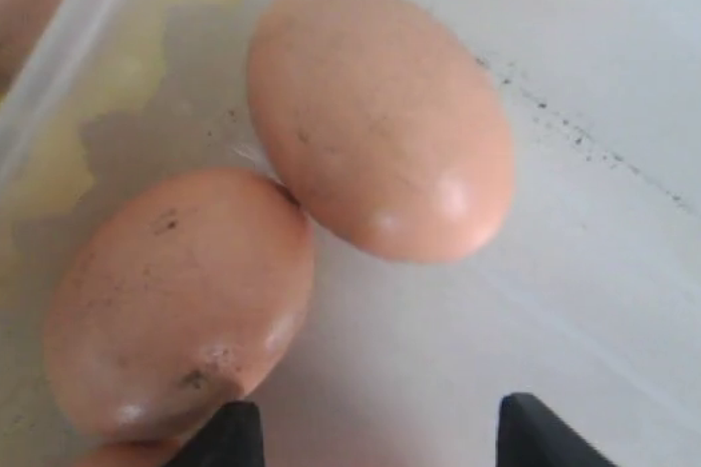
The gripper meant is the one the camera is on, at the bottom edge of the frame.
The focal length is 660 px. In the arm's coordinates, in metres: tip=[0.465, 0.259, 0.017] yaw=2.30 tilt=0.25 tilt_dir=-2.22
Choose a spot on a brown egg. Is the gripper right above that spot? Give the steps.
Brown egg: pixel (178, 308)
Spot straight below the gripper: (381, 389)
Gap right in the picture ≈ -0.035 m
Gap up in the picture ≈ 0.026 m
Picture right, in the arm's axes = (cos(yaw), sin(yaw)) = (cos(2.30), sin(2.30)) = (-0.666, 0.746)
Picture up, in the arm's axes = (-sin(yaw), cos(yaw)) = (-0.746, -0.666)
Move = gap right × picture right + gap up × picture up = -0.035 × (-0.666, 0.746) + 0.026 × (-0.746, -0.666) = (0.004, -0.043) m
Target = tip + move = (0.465, 0.259) + (0.004, -0.043) = (0.469, 0.216) m
Length of the move = √(0.004² + (-0.043)²) = 0.043 m
Lined up (within 0.02 m)? 0.043 ≥ 0.02, so no
